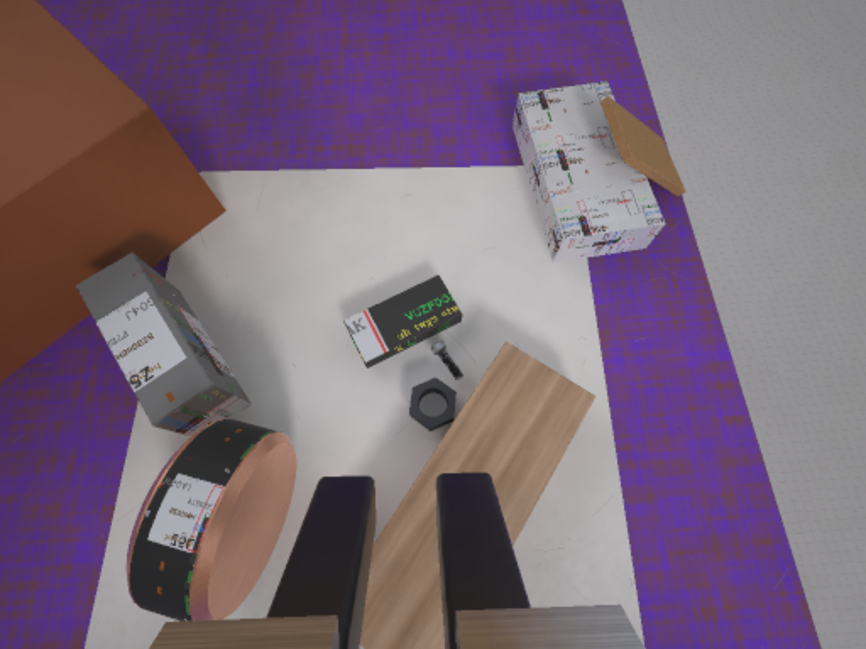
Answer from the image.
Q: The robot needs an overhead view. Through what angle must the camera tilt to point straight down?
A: 21 degrees
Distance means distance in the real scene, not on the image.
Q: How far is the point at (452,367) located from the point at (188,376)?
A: 142 mm
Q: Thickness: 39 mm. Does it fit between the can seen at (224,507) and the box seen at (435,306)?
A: yep
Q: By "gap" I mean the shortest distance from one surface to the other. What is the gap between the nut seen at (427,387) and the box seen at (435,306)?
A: 26 mm
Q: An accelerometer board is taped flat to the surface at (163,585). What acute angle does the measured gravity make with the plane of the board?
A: 54 degrees
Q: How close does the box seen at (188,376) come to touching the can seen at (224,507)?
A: 17 mm
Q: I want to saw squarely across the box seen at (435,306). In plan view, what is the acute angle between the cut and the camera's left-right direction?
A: 64 degrees
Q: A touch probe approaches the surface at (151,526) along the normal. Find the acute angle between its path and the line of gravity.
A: 6 degrees
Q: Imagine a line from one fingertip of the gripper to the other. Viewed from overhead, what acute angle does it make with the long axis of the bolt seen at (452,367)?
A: 58 degrees
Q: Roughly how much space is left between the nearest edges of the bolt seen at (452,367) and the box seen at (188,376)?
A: 112 mm
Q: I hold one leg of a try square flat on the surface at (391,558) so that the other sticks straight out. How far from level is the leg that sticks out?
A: 90 degrees
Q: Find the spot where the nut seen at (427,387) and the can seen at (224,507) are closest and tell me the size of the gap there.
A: 64 mm
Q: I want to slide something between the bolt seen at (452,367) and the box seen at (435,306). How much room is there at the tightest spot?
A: 7 mm
